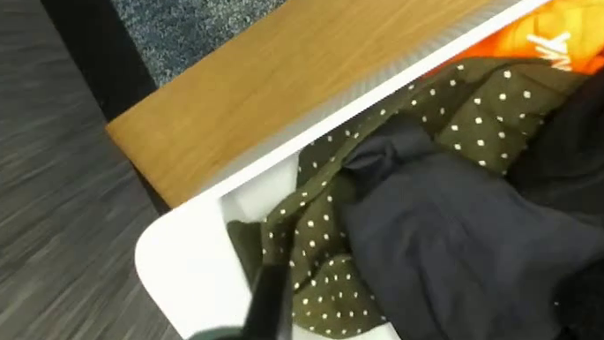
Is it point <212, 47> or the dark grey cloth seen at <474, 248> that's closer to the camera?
The dark grey cloth seen at <474, 248> is nearer.

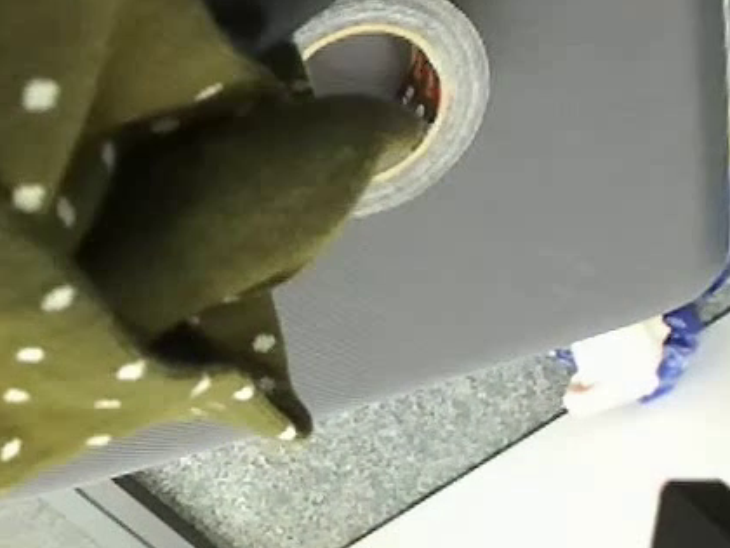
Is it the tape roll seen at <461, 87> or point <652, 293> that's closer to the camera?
The tape roll seen at <461, 87> is nearer.

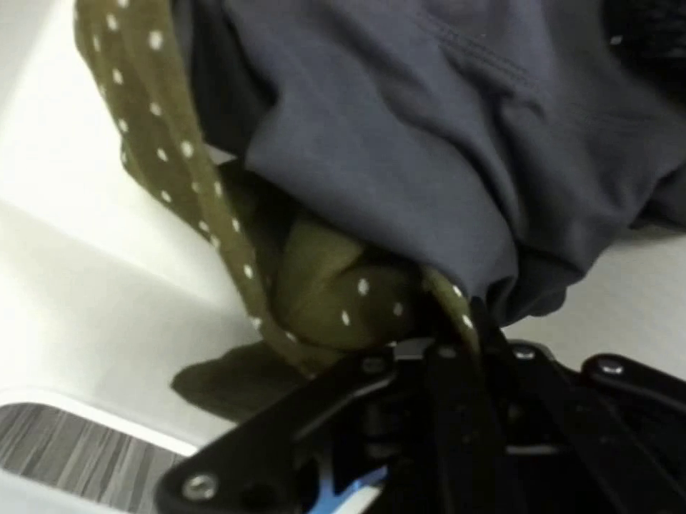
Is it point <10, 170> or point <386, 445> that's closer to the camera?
Point <386, 445> is nearer.

